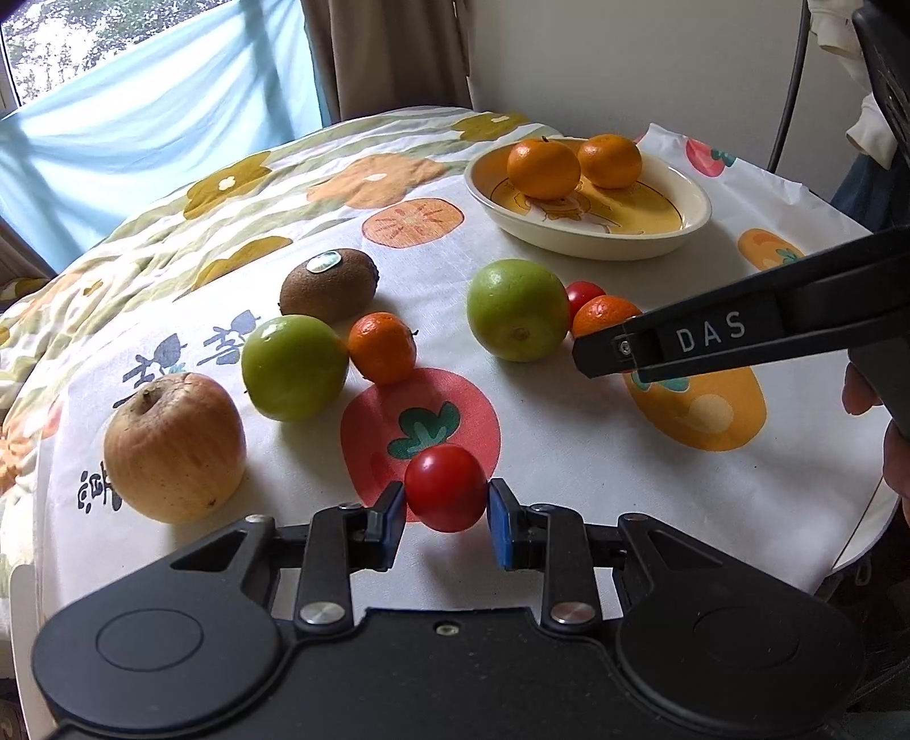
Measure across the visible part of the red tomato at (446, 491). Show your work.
Physical span ≈ 3.1 cm
Endpoints: (439, 445), (453, 532)
Apparent span = √((453 − 439)² + (532 − 445)²) = 88 px
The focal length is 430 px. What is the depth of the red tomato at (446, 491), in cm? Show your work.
Depth = focal length × physical span / apparent span = 430 × 3.1 / 88 = 15.1 cm
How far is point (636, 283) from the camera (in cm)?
25.5
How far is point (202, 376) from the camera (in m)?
0.17
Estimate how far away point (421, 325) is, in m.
0.25
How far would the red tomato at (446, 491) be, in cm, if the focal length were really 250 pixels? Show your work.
Depth = focal length × physical span / apparent span = 250 × 3.1 / 88 = 8.8 cm
